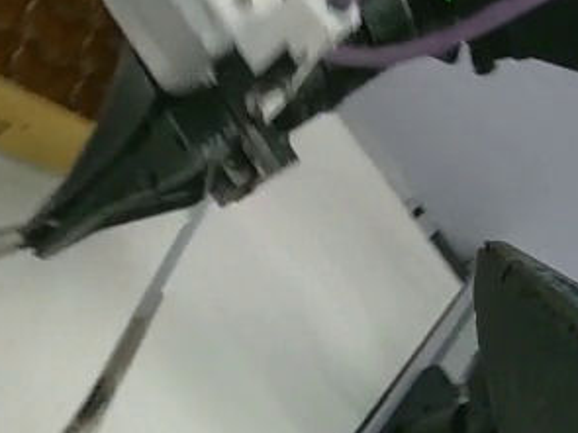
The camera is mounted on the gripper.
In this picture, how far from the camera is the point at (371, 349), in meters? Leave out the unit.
0.664
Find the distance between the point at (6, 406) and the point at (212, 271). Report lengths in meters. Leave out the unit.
0.185
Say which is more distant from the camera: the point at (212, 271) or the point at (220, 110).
point at (212, 271)
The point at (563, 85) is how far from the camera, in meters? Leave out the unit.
0.773
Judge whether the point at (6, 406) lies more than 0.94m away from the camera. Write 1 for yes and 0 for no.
0
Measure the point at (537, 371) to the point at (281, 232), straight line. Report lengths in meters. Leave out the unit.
0.536
